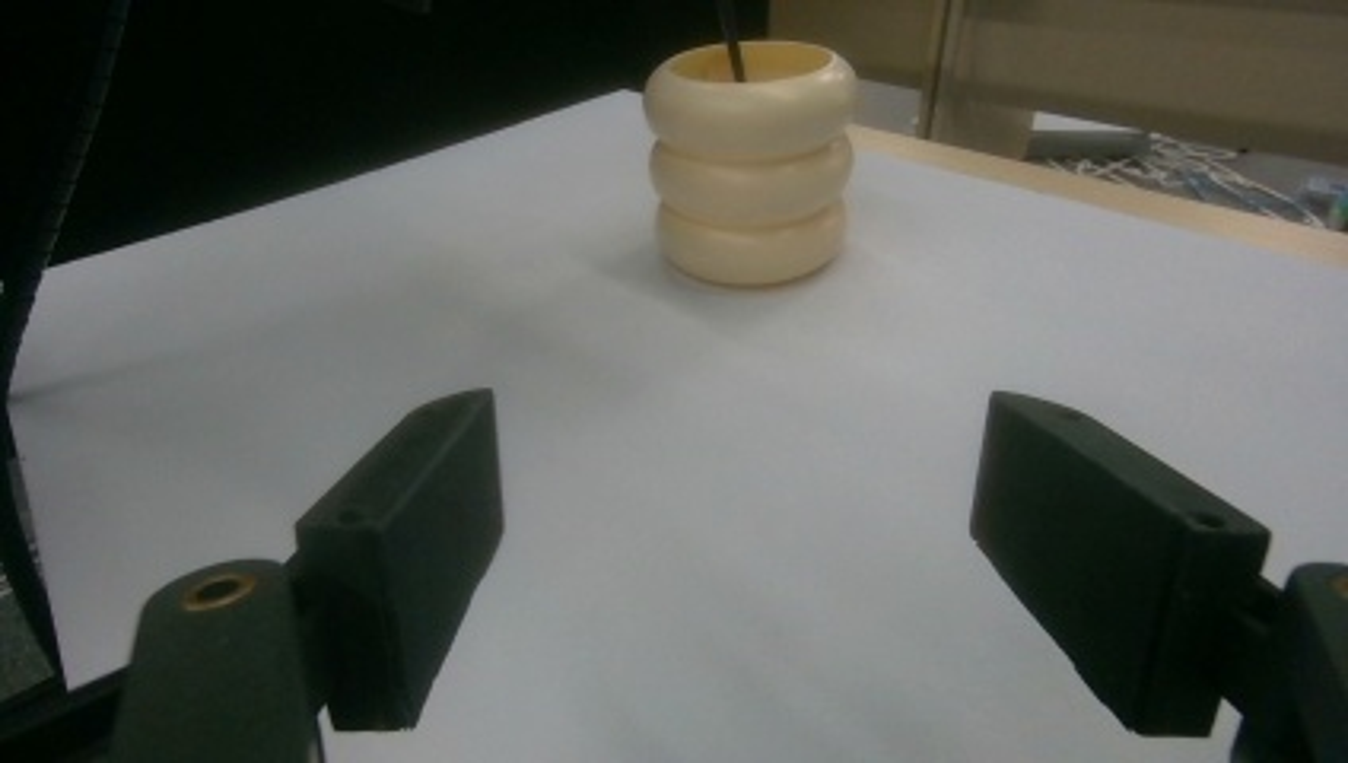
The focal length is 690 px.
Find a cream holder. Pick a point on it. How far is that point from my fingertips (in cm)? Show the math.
Where the fingertips would meet: at (728, 422), depth ≈ 11.2 cm
Cream holder: at (751, 154), depth ≈ 30.3 cm
Forward = object depth - fingertip depth = 30.3 - 11.2 = 19.1 cm
Right of the fingertips ≈ 2.6 cm
Down from the fingertips ≈ -10.6 cm
Distance = sqrt(forward^2 + right^2 + down^2) = sqrt(19.1^2 + 2.6^2 + (-10.6)^2) = 22.0 cm
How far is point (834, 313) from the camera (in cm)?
32.8
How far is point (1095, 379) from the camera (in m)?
0.277
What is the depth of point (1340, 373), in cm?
27.1
